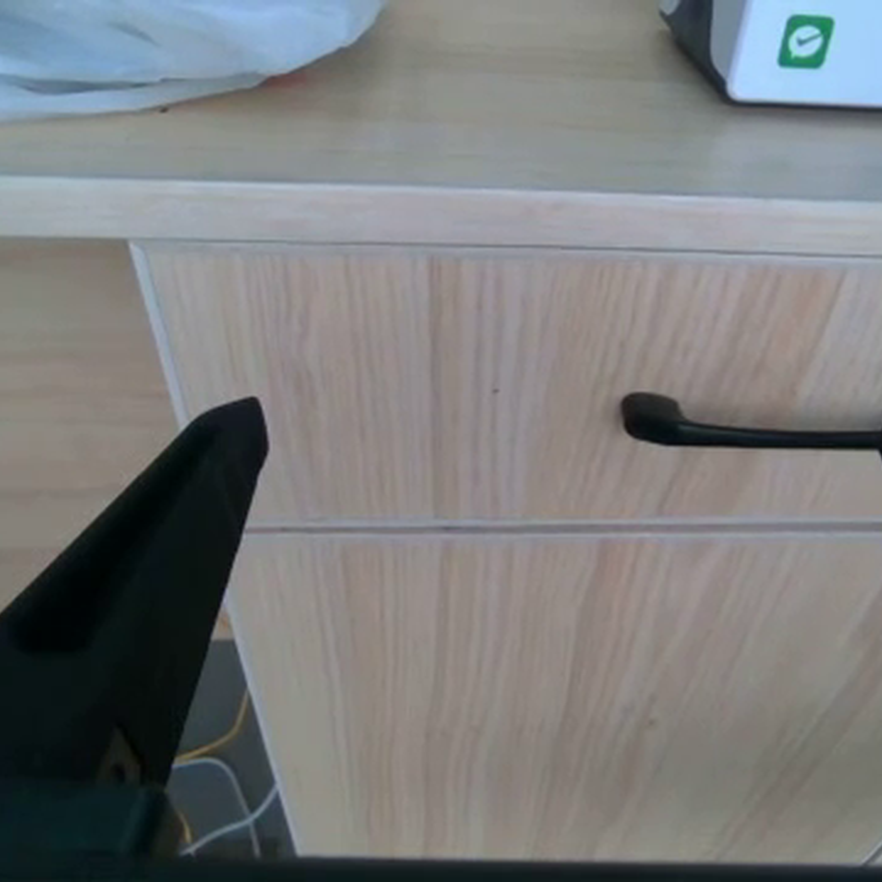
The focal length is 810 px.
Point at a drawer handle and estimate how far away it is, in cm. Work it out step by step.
Location: (755, 432)
Edges: (621, 413), (836, 450)
Span in pixels = √((836 - 621)² + (450 - 413)²) = 218 px
Actual span ≈ 8.1 cm
Distance = focal length · actual span / span in pixels = 810 · 8.1 / 218 = 30.1 cm
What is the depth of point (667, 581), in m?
0.366
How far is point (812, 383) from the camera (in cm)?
29.0
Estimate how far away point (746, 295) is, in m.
0.262
